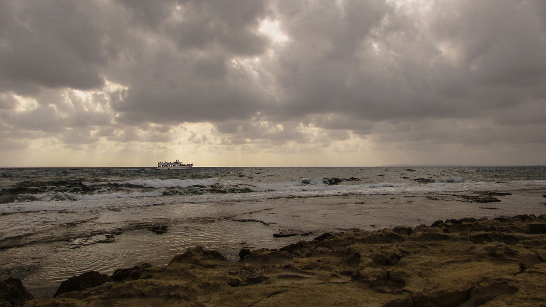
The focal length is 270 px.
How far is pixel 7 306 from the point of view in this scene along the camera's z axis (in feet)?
10.0

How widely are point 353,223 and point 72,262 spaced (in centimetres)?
738

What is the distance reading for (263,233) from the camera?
7539 mm

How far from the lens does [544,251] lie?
4.45 m

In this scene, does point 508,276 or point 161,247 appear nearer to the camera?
point 508,276

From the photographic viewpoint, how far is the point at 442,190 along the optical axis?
21.4 meters

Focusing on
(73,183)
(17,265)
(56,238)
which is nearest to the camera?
(17,265)

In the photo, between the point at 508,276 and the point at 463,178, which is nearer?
the point at 508,276

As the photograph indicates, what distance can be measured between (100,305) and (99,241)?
4.47 meters

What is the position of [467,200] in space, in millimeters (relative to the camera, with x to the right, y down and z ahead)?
(10914, 2618, 15000)

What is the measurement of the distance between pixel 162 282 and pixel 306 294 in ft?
6.19

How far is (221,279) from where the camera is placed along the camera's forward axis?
3.53 m

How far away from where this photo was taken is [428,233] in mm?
5574

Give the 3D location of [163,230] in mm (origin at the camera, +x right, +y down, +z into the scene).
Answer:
(-3178, 2240, 7742)

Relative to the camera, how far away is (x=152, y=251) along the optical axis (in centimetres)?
580

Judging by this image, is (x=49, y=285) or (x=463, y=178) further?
(x=463, y=178)

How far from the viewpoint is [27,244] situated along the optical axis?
256 inches

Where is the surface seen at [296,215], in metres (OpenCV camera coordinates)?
(0.89, 2.39, 10.22)

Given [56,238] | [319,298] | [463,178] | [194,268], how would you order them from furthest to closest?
[463,178] → [56,238] → [194,268] → [319,298]

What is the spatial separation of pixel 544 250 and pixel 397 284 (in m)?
3.30

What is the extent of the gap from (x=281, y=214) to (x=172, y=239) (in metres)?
4.86

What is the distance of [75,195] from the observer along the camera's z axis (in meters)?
17.2

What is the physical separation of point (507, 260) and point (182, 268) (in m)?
4.86
